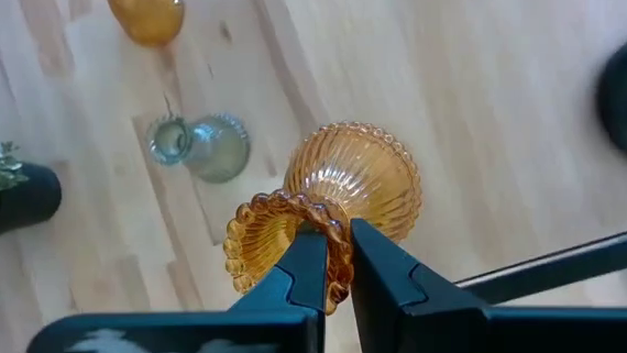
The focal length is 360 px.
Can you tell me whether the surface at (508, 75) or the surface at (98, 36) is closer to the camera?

Out of the surface at (508, 75) and the surface at (98, 36), closest to the camera is the surface at (508, 75).

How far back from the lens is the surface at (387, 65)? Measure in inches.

The distance between the lens and the surface at (387, 65) is 7.4 in.

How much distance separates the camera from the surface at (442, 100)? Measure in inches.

The depth at the surface at (442, 100) is 7.3 in.

